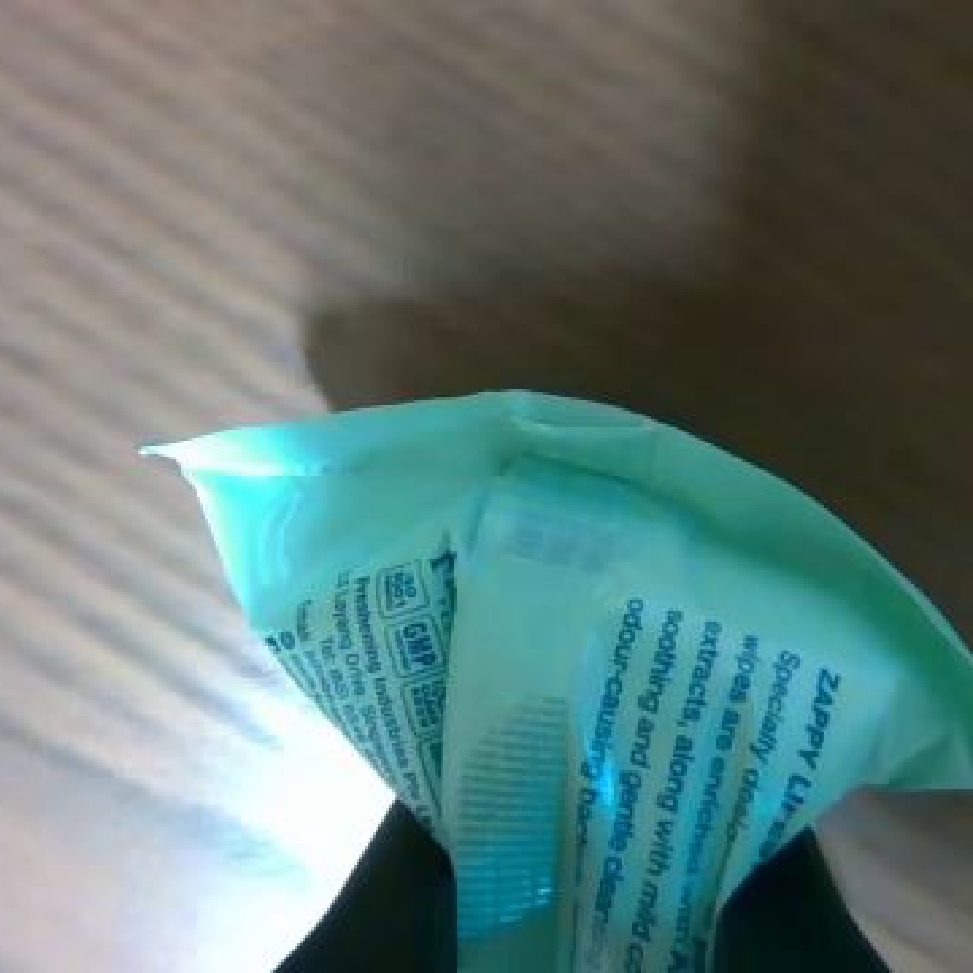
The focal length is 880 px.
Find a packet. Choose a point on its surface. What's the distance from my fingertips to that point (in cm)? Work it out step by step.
Where the fingertips would meet: pixel (540, 799), depth ≈ 9.5 cm
Packet: pixel (598, 650), depth ≈ 7.3 cm
Forward = object depth - fingertip depth = 7.3 - 9.5 = -2.2 cm
Right of the fingertips ≈ 0.5 cm
Down from the fingertips ≈ -2.0 cm
Straight-line distance = √(forward² + right² + down²) = √((-2.2)² + 0.5² + (-2.0)²) = 3.0 cm
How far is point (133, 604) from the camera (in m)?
0.110
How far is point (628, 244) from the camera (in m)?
0.094
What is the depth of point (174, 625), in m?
0.110
